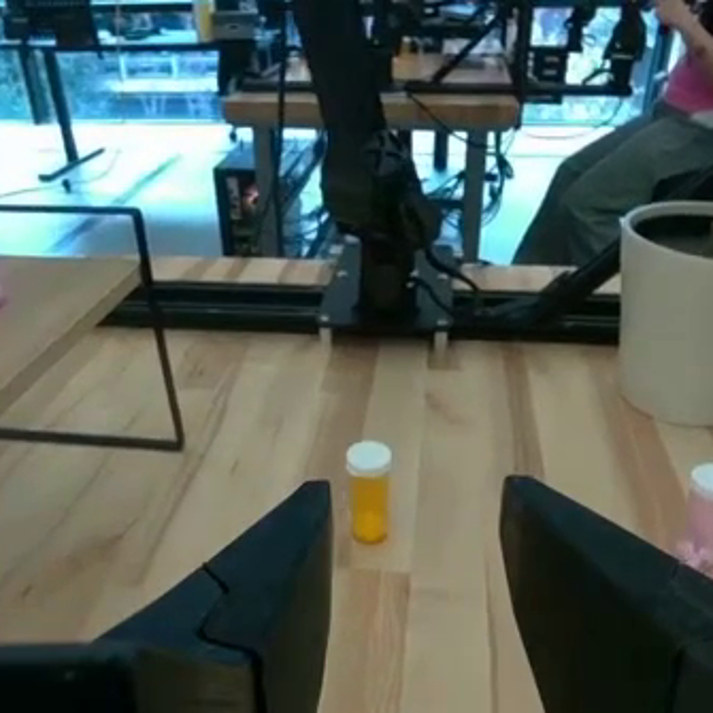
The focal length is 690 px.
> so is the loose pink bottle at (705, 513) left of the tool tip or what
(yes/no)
no
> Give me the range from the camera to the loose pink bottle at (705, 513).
38.4 cm
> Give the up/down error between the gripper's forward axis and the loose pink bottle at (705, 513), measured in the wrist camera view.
down by 14.1 cm
